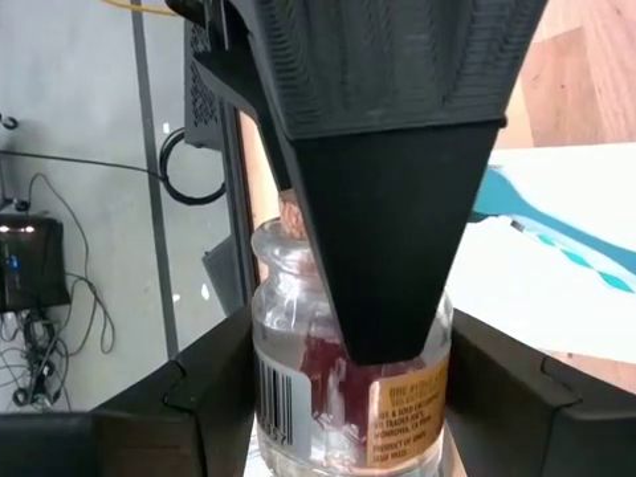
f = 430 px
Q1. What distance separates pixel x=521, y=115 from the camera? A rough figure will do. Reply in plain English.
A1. Roughly 0.36 metres.

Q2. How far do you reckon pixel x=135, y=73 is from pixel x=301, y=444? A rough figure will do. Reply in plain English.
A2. ~2.19 metres

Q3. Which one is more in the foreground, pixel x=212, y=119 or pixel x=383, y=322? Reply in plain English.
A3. Should be pixel x=383, y=322.

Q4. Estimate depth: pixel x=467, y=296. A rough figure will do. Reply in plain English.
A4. About 0.38 metres.

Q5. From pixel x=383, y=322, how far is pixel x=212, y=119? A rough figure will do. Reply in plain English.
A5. 0.92 metres

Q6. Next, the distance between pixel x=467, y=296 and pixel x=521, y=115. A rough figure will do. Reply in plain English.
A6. Just about 0.16 metres.

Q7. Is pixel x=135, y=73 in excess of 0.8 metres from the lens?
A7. yes

